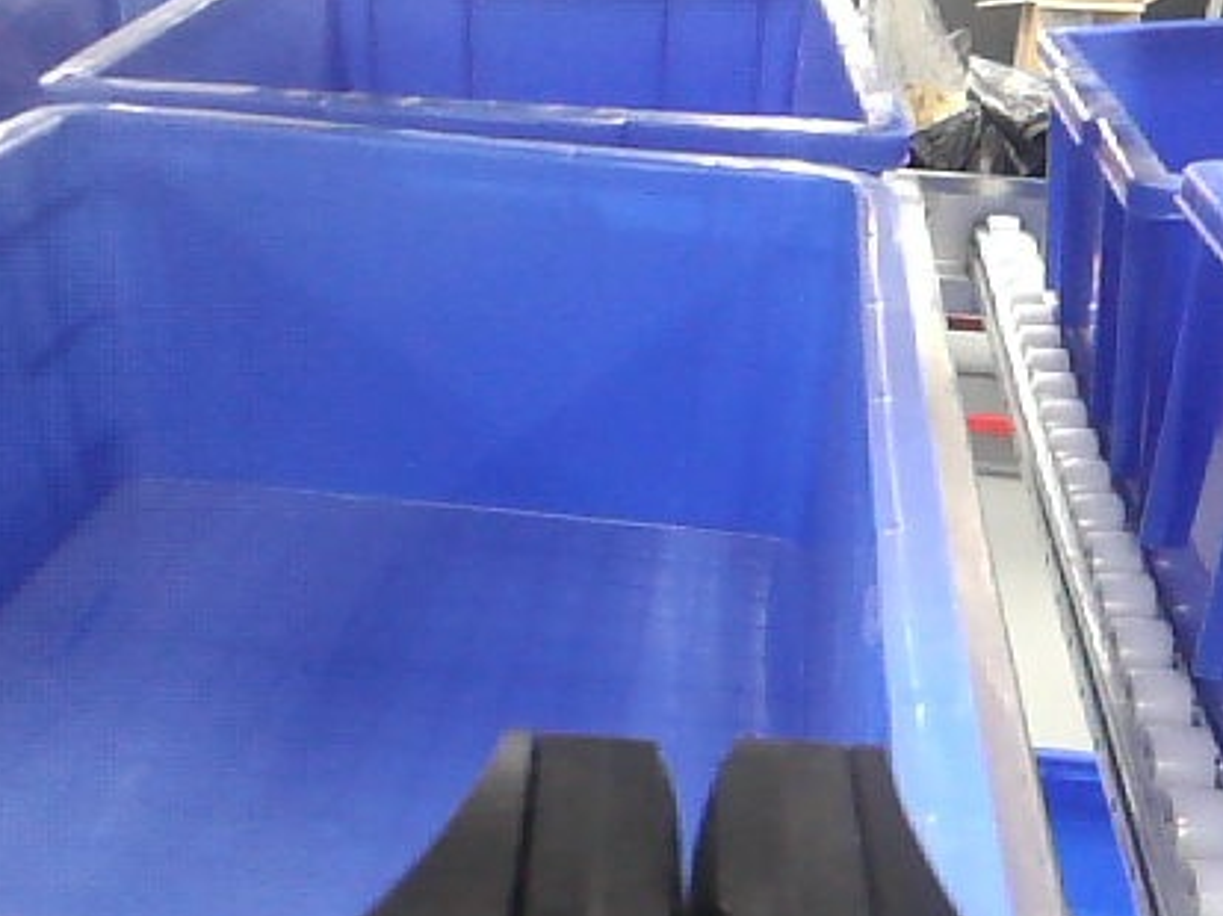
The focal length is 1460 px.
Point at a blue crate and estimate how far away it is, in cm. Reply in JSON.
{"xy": [675, 51], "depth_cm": 101.4}
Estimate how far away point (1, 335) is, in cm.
51.7
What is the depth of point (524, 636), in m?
0.55
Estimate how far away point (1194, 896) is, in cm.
47.6
